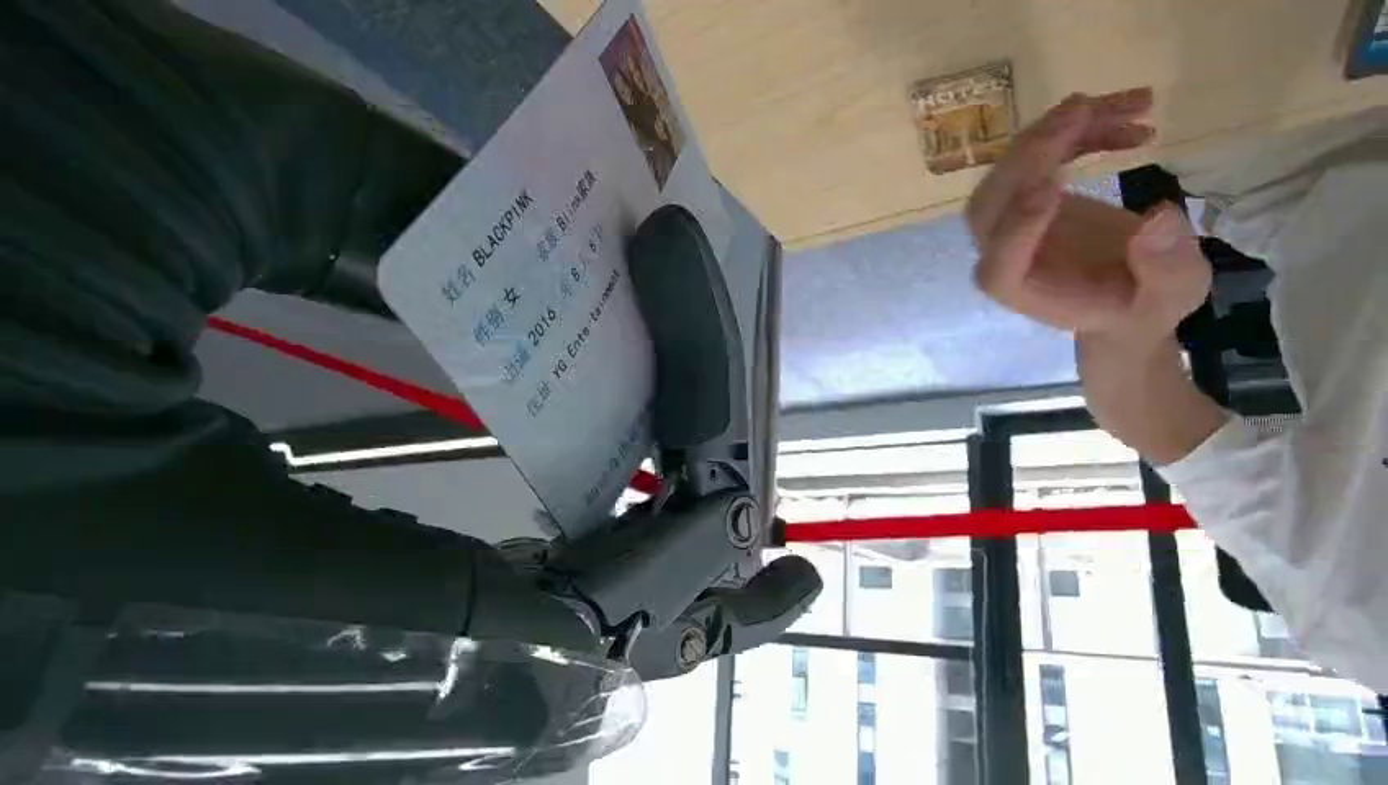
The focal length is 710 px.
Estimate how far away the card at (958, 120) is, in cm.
40.7
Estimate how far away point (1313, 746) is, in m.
2.605
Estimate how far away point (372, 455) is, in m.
3.509
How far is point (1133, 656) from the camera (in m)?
2.834
